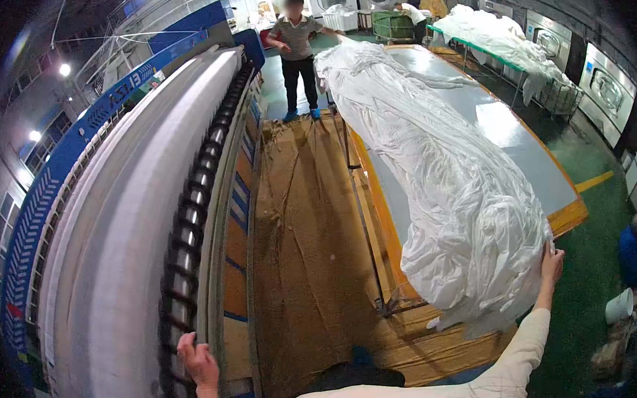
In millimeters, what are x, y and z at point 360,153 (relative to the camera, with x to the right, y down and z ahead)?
(195, -212, 1015)

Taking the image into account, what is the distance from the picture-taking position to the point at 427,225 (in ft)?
2.00

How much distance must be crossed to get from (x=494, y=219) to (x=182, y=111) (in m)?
1.37

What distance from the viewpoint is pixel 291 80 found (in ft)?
8.86

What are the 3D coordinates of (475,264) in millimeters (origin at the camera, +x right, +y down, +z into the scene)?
(433, 176, 488)

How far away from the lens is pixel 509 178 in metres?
0.52

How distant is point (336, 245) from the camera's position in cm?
169.6

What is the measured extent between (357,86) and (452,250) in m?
1.09

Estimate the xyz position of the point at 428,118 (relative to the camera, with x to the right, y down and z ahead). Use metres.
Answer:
(0.435, -0.329, 0.777)

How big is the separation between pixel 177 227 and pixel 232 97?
1.28 meters

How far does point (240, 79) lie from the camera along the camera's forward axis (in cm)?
185.4

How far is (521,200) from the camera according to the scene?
0.46 meters

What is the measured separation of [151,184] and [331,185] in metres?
1.66

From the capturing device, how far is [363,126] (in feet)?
3.58

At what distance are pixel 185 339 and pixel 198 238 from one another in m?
0.51

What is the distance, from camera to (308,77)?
8.923ft

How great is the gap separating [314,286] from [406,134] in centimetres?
118.8

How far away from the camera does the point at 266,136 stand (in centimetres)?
292.4
